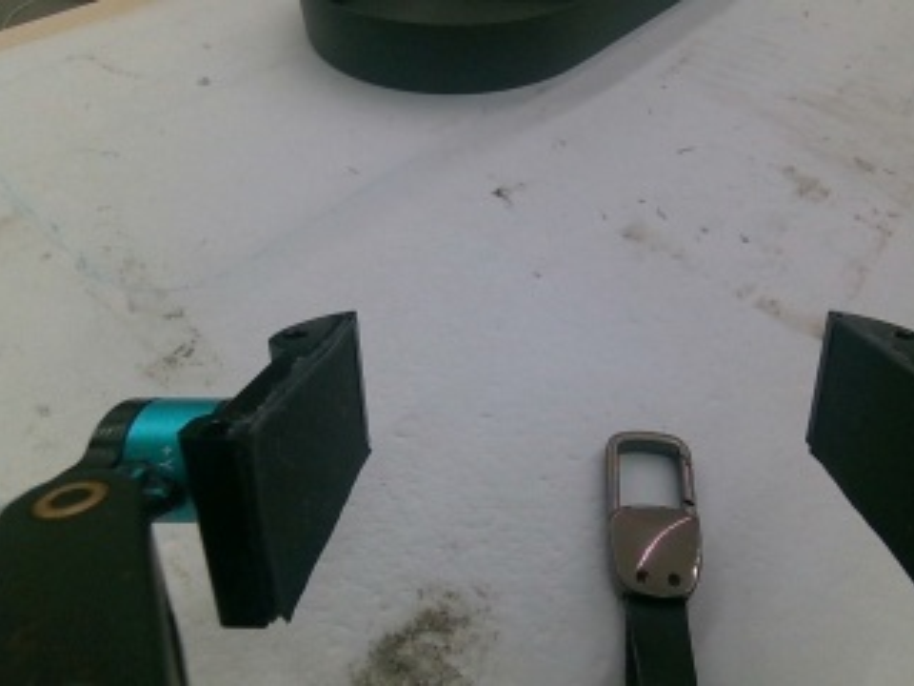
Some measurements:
[request] Determine the physical width of the metal buckle. Use cm.
[reply] 2
[request] How far is the metal buckle from me, looking through this camera in cm?
[reply] 14
